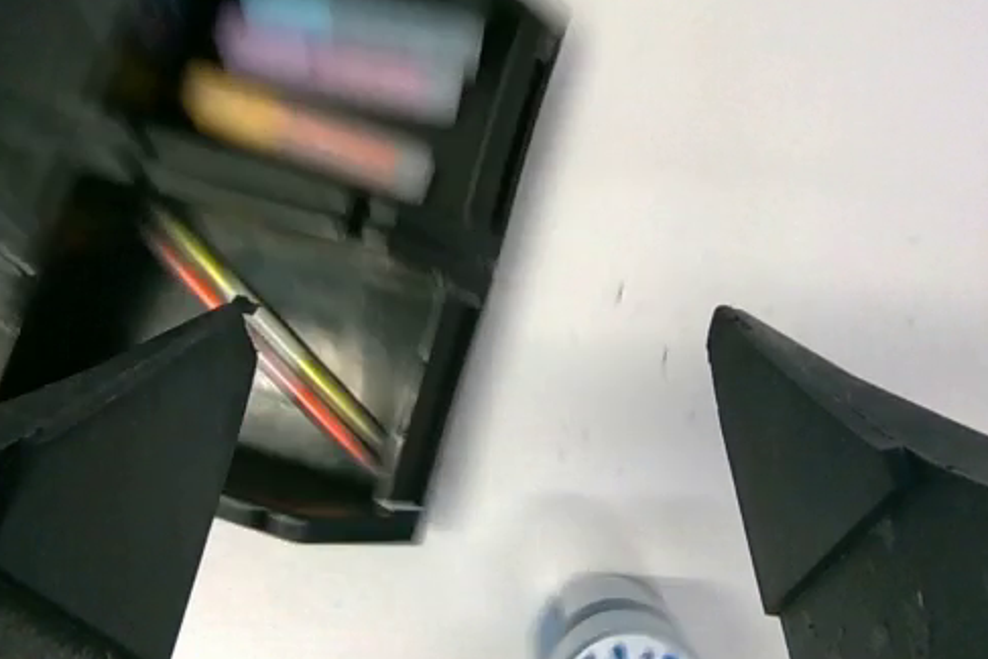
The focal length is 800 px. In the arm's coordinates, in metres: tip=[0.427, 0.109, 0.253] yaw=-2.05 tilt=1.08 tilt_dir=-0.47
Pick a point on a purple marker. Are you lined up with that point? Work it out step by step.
Purple marker: pixel (391, 82)
Going straight down, the gripper lands at: (501, 367)
Gap right in the image ≈ -0.053 m
Gap up in the image ≈ 0.131 m
Image right, in the arm's axes = (cos(yaw), sin(yaw)) = (cos(-2.05), sin(-2.05)) = (-0.461, -0.887)
Image up, in the arm's axes = (-sin(yaw), cos(yaw)) = (0.887, -0.461)
Move = gap right × image right + gap up × image up = -0.053 × (-0.461, -0.887) + 0.131 × (0.887, -0.461) = (0.141, -0.013) m
New position = tip + move = (0.427, 0.109) + (0.141, -0.013) = (0.568, 0.096) m
Distance to move = √(0.141² + (-0.013)²) = 0.142 m
Lined up (within 0.02 m)? 0.142 ≥ 0.02, so no
